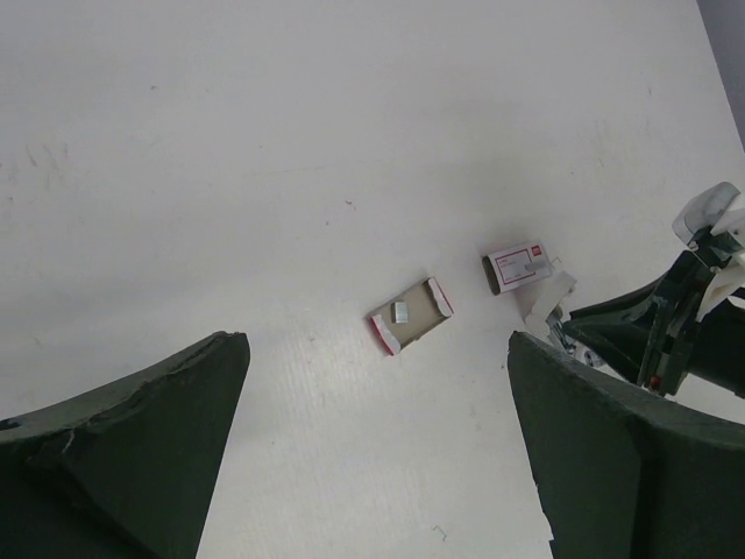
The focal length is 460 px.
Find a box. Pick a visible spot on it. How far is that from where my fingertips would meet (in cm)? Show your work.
Where the fingertips would meet: at (373, 339), depth ~ 14.9 cm
Box: at (520, 264), depth ~ 44.1 cm
Forward = object depth - fingertip depth = 44.1 - 14.9 = 29.2 cm
Right of the fingertips ~ 14.3 cm
Down from the fingertips ~ -3.7 cm
Distance = sqrt(forward**2 + right**2 + down**2) = sqrt(29.2**2 + 14.3**2 + (-3.7)**2) = 32.7 cm
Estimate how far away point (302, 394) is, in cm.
35.7
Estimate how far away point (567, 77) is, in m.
0.52
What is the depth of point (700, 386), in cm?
53.2
